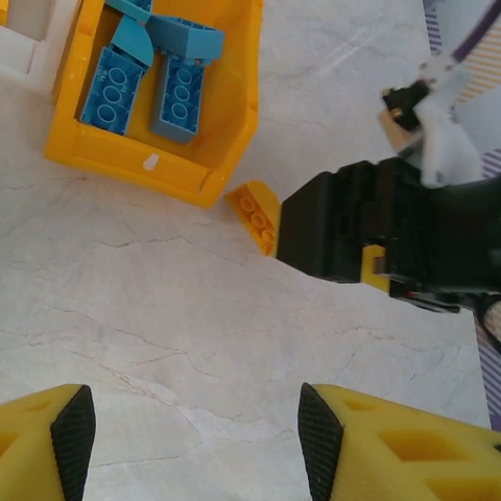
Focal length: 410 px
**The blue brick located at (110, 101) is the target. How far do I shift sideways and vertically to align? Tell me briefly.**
Slide 5.7 cm to the left and 4.2 cm up.

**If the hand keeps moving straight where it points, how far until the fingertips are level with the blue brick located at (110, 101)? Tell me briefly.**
Looks like 22.6 cm.

